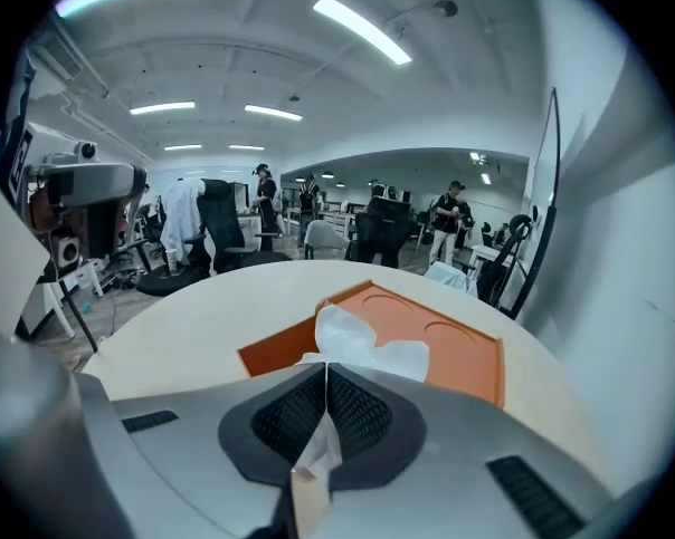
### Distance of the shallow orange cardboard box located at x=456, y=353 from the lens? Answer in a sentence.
The estimated depth of the shallow orange cardboard box located at x=456, y=353 from the camera is 17.7 centimeters.

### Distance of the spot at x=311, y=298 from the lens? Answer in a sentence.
The estimated depth of the spot at x=311, y=298 from the camera is 41.2 centimeters.

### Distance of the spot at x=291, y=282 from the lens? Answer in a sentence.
The estimated depth of the spot at x=291, y=282 from the camera is 47.0 centimeters.

